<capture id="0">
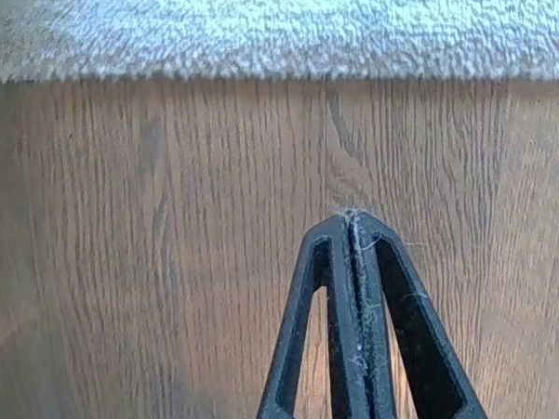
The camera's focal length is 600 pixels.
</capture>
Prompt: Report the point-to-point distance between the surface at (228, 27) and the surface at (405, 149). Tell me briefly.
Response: It comes to 0.146 meters.

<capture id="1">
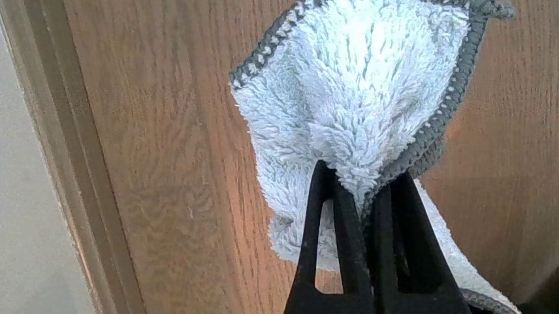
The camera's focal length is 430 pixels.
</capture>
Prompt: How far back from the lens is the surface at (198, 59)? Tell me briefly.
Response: Maybe 0.468 meters.

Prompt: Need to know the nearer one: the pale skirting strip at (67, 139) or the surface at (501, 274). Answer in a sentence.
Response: It looks like the pale skirting strip at (67, 139) is nearer.

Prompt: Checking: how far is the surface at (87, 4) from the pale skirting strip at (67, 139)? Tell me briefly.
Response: About 0.135 meters apart.

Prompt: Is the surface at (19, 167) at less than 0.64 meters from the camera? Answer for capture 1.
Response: Yes

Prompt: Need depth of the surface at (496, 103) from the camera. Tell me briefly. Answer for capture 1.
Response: I'd estimate 0.455 meters.

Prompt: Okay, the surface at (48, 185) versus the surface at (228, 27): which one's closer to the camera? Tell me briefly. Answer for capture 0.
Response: The surface at (228, 27), by the look of it.

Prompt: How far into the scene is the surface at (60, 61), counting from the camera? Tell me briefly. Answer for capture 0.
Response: Estimated at 0.437 meters.

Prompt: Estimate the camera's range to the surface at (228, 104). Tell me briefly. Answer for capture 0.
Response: About 0.433 meters.

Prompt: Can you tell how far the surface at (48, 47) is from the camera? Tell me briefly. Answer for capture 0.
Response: Approximately 0.434 meters.

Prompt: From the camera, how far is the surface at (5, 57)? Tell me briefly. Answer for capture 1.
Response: About 0.391 meters from the camera.

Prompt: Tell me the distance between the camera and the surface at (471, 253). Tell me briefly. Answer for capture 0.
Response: The surface at (471, 253) sits about 0.432 meters away.

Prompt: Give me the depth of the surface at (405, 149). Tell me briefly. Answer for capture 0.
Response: I'd estimate 0.419 meters.

